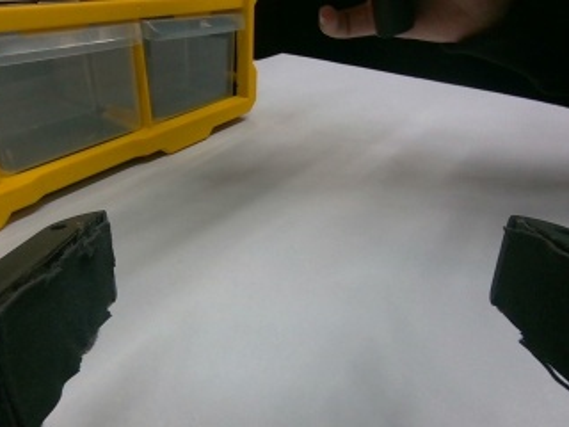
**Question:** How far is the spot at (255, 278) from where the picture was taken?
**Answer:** 21.5 centimeters.

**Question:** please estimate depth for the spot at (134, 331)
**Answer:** 17.8 centimeters.

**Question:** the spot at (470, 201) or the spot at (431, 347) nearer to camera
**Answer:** The spot at (431, 347).

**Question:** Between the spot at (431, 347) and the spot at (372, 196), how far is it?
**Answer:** 13.7 centimeters.

